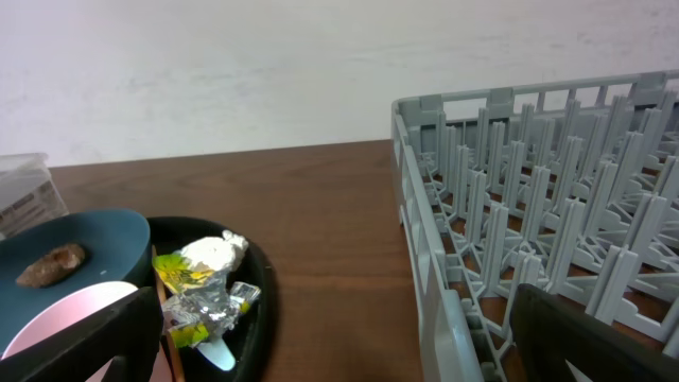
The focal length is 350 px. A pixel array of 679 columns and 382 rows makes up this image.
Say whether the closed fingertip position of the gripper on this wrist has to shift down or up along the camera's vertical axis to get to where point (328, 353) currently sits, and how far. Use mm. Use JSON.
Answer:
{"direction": "down", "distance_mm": 94}

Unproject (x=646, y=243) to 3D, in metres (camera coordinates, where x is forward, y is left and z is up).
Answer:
(0.251, -0.228, -0.040)

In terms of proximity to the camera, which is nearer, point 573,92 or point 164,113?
point 573,92

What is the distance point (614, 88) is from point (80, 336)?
0.607 metres

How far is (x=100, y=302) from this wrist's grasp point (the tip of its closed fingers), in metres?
0.208

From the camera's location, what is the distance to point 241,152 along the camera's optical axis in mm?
648

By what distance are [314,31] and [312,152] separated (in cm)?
19.6

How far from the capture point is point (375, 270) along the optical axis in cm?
34.2

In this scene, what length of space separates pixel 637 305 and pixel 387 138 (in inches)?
16.39

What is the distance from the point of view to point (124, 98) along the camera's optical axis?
61.3cm

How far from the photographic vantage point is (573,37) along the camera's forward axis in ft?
1.655

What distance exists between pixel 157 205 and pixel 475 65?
530 millimetres

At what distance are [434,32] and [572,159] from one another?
28.9 cm

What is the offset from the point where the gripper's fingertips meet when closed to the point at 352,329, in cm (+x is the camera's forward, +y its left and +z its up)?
(19.1, -1.4, -8.2)

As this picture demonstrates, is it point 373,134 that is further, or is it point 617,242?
point 373,134

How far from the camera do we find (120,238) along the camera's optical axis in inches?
15.67

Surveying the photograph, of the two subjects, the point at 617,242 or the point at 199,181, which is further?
the point at 199,181

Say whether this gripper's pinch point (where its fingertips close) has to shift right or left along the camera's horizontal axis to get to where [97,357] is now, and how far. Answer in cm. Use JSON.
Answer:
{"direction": "left", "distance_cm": 4.6}

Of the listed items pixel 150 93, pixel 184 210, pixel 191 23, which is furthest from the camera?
pixel 150 93

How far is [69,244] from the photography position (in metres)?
0.395

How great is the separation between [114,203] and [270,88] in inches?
12.07

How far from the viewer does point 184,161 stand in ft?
2.105

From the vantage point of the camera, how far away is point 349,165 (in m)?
0.546

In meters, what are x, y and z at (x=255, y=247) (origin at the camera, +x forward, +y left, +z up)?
(0.394, 0.093, -0.067)

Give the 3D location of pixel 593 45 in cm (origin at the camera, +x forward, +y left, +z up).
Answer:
(50.7, -38.3, 21.5)

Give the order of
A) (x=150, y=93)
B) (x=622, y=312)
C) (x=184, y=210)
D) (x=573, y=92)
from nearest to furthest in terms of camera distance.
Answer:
(x=622, y=312), (x=573, y=92), (x=184, y=210), (x=150, y=93)

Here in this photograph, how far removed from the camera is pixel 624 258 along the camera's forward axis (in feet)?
0.659
